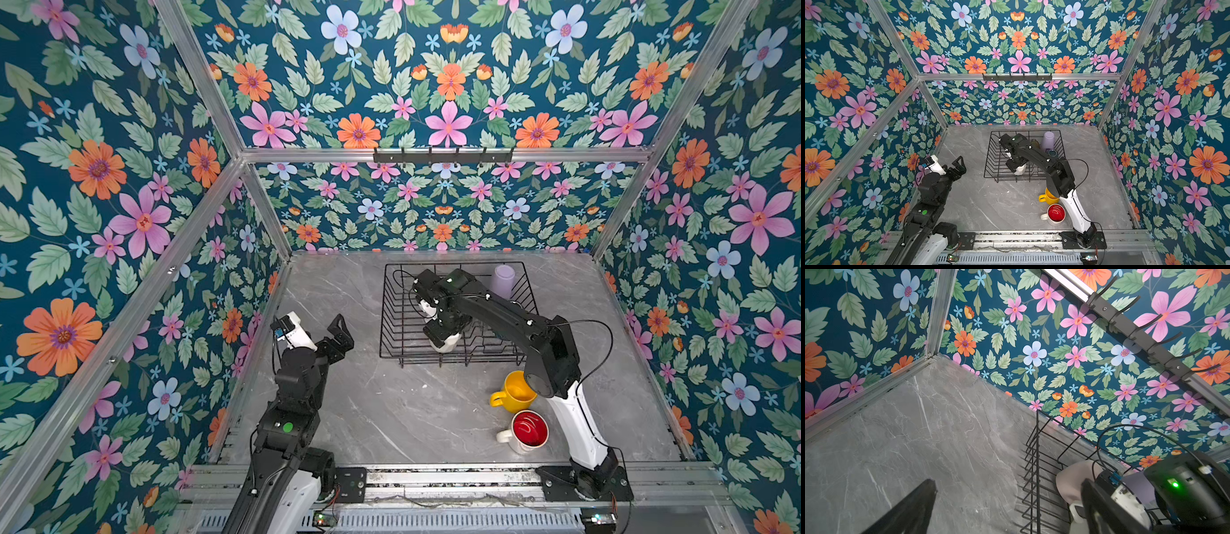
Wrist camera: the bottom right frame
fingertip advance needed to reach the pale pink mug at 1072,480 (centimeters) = 18
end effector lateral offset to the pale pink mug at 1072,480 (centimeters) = right by 16
